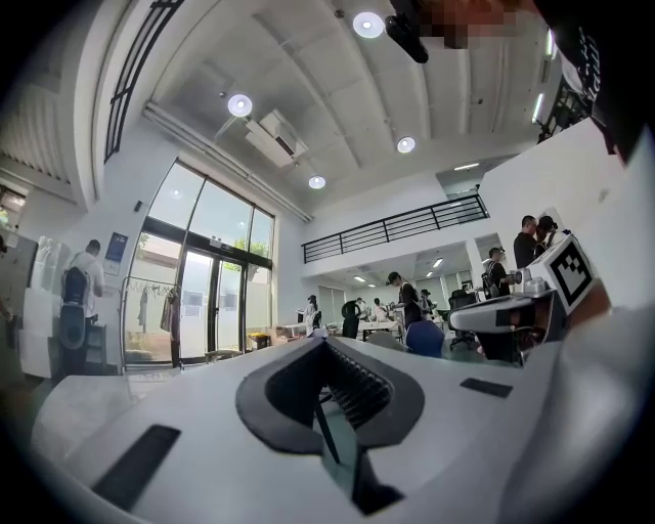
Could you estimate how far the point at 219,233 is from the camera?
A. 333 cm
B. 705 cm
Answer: A
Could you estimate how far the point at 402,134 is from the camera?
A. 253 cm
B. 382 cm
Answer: B
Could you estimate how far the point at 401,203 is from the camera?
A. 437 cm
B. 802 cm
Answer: A
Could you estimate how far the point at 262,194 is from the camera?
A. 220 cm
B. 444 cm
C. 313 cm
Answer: B
